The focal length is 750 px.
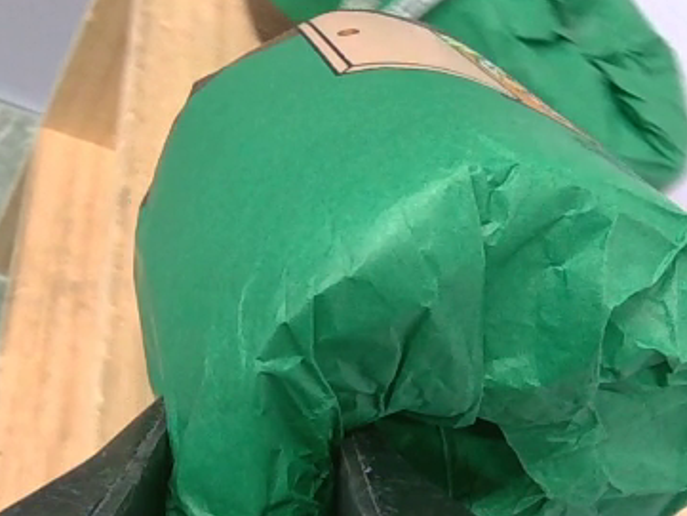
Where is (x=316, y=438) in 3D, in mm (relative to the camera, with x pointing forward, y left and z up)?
(106, 4, -26)

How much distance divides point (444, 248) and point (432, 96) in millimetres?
34

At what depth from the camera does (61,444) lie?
16.23 inches

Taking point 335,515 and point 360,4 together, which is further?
point 360,4

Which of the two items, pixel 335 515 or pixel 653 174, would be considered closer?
pixel 335 515

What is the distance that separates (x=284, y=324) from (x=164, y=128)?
20.1cm

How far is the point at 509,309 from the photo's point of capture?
0.111 metres

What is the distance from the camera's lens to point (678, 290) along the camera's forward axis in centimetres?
11.5

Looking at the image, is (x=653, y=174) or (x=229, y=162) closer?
(x=229, y=162)

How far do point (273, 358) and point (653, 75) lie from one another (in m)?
0.214

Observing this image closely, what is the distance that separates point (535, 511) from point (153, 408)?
69 millimetres

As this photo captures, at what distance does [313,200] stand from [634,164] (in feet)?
0.503

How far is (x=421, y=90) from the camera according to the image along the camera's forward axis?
129 millimetres

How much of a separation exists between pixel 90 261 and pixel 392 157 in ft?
1.337

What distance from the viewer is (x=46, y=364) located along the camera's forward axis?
43.0cm

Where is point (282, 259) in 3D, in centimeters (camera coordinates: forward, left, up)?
(10.7, 0.9, 0.0)

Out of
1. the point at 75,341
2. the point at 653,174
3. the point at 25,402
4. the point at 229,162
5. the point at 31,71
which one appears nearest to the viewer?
the point at 229,162

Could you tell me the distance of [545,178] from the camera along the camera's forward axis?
0.108 meters

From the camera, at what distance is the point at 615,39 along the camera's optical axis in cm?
26.5

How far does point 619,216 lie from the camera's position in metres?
0.109

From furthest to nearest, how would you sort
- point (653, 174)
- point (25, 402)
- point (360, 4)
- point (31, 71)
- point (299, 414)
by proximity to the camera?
point (31, 71)
point (25, 402)
point (360, 4)
point (653, 174)
point (299, 414)

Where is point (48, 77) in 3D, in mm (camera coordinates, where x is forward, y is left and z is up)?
(743, 296, 181)

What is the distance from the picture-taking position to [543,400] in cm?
11.3
